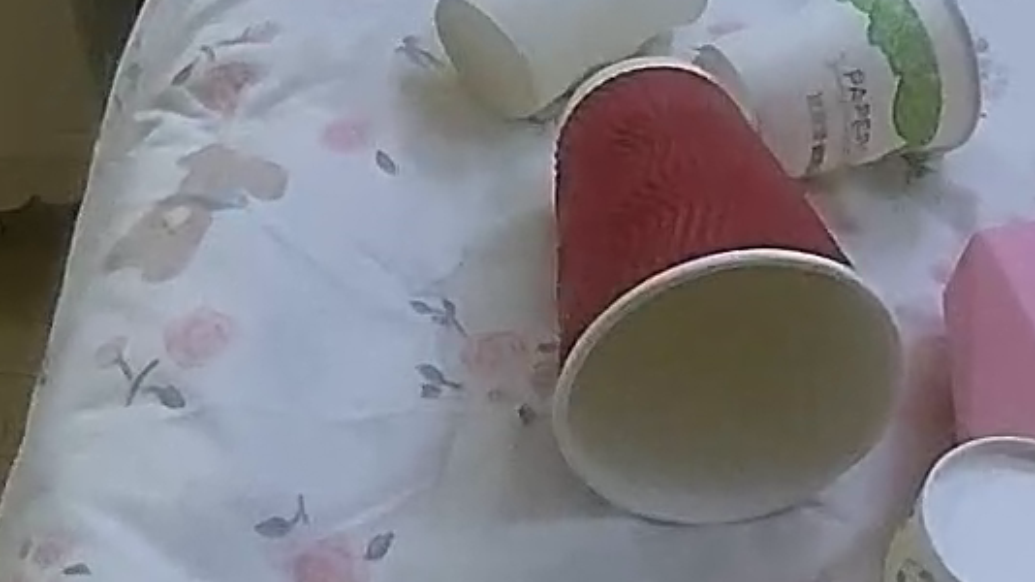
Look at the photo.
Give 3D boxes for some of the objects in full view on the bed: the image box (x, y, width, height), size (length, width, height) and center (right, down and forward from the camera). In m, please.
red paper cup: [552, 62, 349, 462], [0.118, 0.084, 0.081], [0.049, -0.010, 0.323] m

